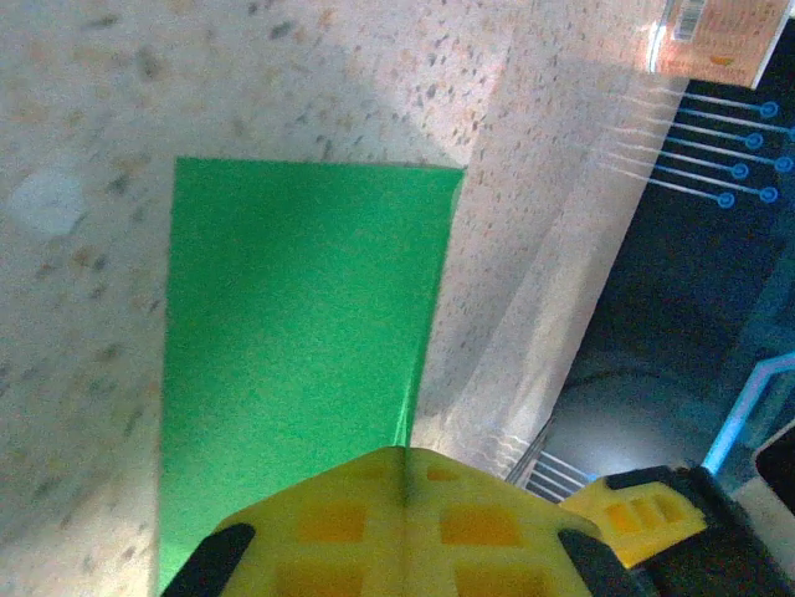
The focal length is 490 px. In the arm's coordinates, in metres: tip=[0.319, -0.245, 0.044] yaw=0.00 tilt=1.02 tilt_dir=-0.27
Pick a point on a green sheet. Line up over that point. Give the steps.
Green sheet: at (304, 274)
Spot straight below the gripper: (282, 402)
Offset right in the picture ≈ 0.013 m
Offset up in the picture ≈ 0.027 m
Picture right, in the arm's axes = (cos(yaw), sin(yaw)) = (cos(0.00), sin(0.00)) = (1.000, 0.000)
Picture up, in the arm's axes = (-sin(yaw), cos(yaw)) = (0.000, 1.000)
Move = offset right * picture right + offset up * picture up = 0.013 * (1.000, 0.000) + 0.027 * (0.000, 1.000) = (0.013, 0.027) m
Target = tip + move = (0.319, -0.245) + (0.013, 0.027) = (0.332, -0.218) m
Length of the move = sqrt(0.013^2 + 0.027^2) = 0.030 m
Lined up to begin with (within 0.02 m)? 0.030 >= 0.02, so no
